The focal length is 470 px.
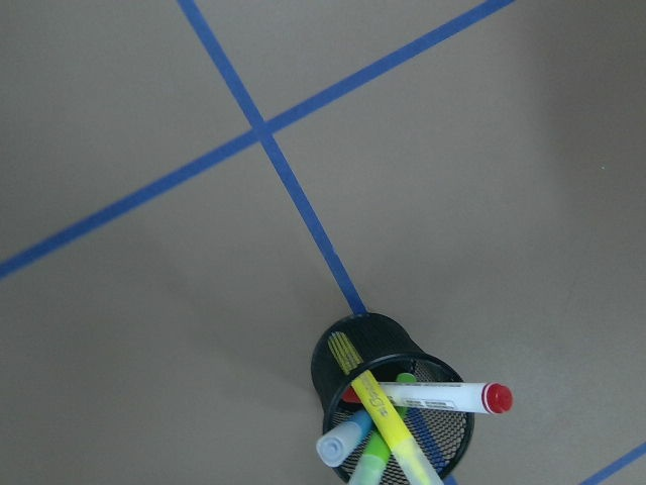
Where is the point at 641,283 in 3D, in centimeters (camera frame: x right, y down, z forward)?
(26.3, 3.5, 38.4)

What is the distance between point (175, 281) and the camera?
0.317 m

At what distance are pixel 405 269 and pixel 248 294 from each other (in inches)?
4.55

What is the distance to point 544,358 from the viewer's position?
377mm

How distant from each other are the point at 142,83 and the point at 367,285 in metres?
0.203

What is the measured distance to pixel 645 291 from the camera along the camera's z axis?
38.6cm

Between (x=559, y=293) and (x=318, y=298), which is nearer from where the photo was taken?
(x=318, y=298)

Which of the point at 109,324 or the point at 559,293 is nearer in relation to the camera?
the point at 109,324

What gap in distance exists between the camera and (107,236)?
0.305 metres

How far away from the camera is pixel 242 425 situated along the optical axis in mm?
339

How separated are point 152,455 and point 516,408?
0.283 m

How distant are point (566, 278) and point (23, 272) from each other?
1.291ft

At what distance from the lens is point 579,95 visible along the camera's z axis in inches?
13.82

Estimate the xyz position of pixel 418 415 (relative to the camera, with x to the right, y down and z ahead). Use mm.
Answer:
(60, 110, 292)

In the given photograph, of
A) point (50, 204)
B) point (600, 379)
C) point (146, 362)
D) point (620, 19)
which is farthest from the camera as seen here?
point (600, 379)

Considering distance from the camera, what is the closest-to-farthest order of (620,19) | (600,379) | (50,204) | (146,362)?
(50,204) → (146,362) → (620,19) → (600,379)

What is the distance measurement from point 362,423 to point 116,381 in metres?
0.173

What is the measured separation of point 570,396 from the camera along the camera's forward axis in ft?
1.269

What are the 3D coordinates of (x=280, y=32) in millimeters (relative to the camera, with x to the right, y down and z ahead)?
(-28, -136, 305)

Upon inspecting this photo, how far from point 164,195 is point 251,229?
62 millimetres

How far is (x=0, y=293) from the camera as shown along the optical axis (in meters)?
0.298

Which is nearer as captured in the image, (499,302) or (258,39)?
(258,39)

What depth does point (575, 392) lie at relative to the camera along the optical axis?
15.25 inches
